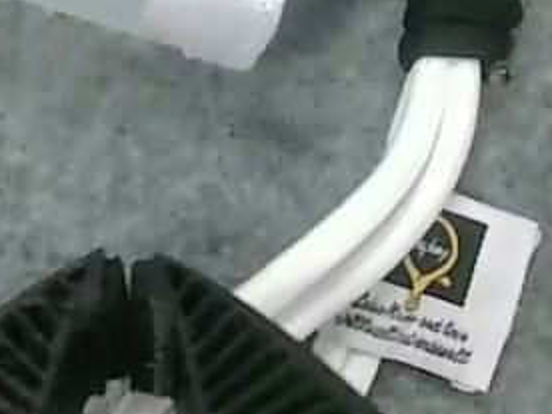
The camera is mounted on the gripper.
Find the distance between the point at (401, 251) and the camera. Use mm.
About 141 mm
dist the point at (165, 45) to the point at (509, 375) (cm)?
About 7.6 cm
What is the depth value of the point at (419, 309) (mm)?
About 149 mm
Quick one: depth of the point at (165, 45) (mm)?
About 141 mm
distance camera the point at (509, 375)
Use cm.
About 15.2 cm
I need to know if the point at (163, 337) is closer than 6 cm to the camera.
Nope
